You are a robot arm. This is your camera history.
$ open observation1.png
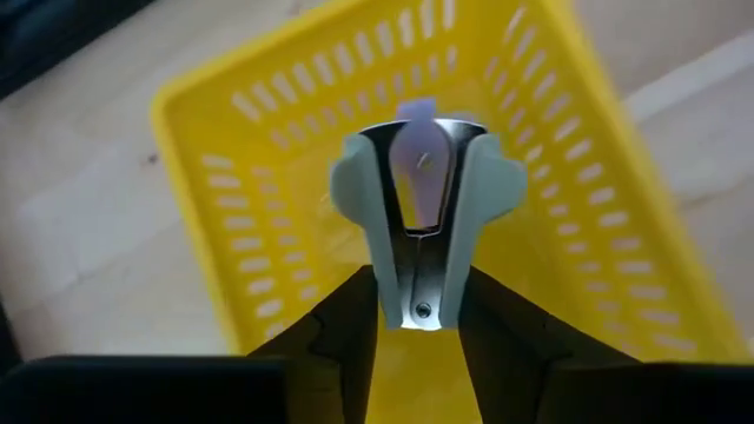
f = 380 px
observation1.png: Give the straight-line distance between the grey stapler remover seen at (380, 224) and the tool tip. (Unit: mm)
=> Approximately 27 millimetres.
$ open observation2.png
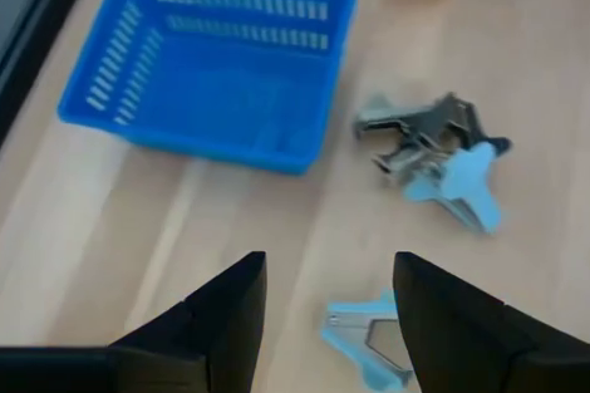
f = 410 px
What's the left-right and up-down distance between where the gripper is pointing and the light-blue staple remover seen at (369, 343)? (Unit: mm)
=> That's 34 millimetres right and 100 millimetres down.
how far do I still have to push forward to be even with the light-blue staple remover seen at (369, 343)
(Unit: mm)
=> Roughly 91 millimetres ahead of the tips.
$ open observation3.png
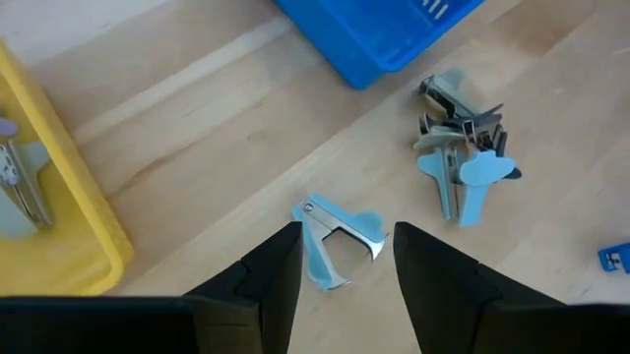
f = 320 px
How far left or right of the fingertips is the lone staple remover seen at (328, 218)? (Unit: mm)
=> For the lone staple remover seen at (328, 218): 4 millimetres left.
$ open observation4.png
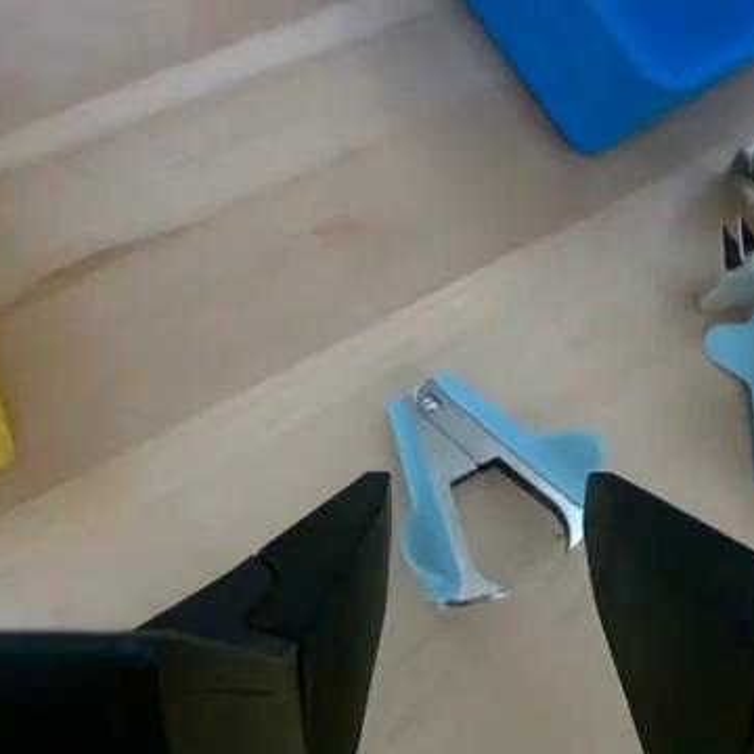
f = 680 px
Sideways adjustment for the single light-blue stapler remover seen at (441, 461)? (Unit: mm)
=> 6 millimetres left.
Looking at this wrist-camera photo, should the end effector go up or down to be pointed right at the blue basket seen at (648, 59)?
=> In the picture, up.
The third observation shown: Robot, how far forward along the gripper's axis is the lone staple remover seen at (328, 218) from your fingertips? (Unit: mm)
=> Close to 75 millimetres.
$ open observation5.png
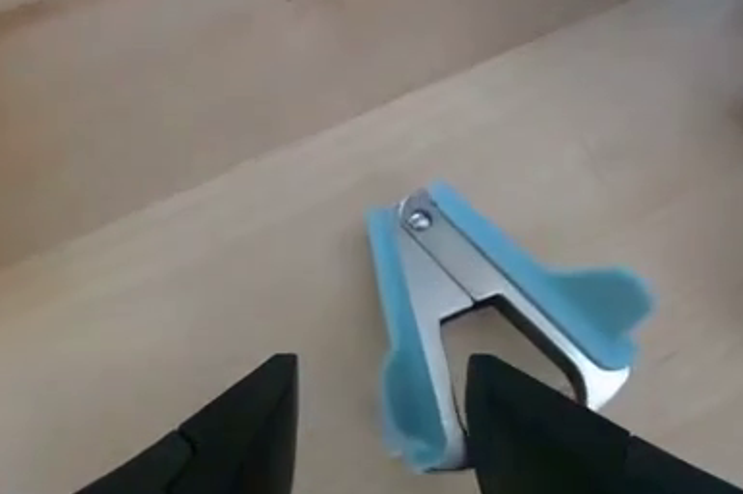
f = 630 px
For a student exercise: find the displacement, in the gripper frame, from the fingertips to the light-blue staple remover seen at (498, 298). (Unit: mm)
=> Roughly 25 millimetres right, 9 millimetres up and 18 millimetres forward.
